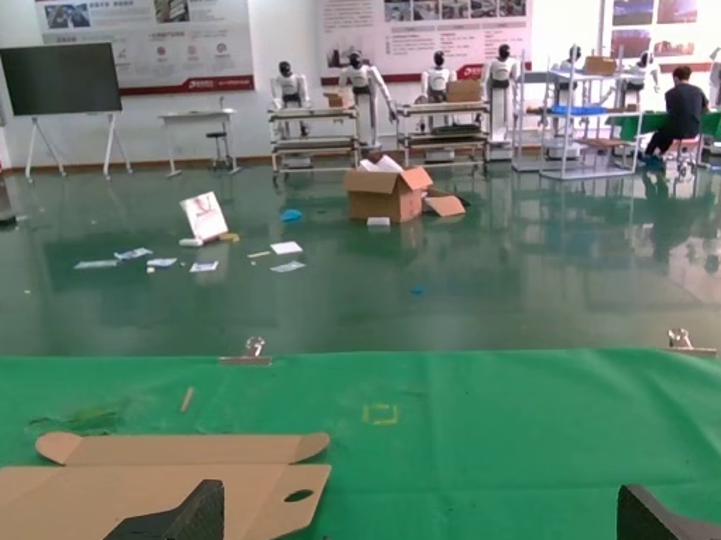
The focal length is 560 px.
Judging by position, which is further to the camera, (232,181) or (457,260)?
(232,181)

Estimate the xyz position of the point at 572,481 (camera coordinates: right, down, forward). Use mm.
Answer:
(196, 196, 503)

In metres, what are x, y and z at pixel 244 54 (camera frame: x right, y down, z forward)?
(-1.468, -2.750, 7.047)

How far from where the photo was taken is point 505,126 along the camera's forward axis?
687.9cm

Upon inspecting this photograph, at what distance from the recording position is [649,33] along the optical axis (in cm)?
641.2

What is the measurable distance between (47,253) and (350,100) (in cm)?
384.3

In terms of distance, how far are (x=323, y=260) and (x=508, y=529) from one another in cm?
344.5

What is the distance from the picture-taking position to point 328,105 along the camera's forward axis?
23.178 feet

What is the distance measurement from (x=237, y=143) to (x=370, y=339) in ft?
17.65

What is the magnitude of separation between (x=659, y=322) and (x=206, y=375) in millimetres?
2679

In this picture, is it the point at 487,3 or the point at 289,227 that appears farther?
the point at 487,3

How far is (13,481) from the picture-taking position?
0.53 metres

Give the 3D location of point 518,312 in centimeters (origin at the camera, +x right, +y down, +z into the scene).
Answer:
(85.8, 22.9, 296.6)

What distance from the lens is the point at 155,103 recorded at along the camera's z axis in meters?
7.22

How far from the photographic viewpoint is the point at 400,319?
2929 mm

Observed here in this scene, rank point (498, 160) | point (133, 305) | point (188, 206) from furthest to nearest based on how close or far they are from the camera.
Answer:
point (498, 160)
point (188, 206)
point (133, 305)

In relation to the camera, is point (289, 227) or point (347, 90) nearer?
point (289, 227)

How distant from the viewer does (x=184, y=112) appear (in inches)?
286.29

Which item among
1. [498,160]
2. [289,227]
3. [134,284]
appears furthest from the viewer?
[498,160]

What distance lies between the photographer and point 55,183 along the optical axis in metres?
6.78

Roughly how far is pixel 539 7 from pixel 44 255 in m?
6.04

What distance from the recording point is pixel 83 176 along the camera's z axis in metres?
7.23

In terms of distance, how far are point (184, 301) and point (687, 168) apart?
5900 mm
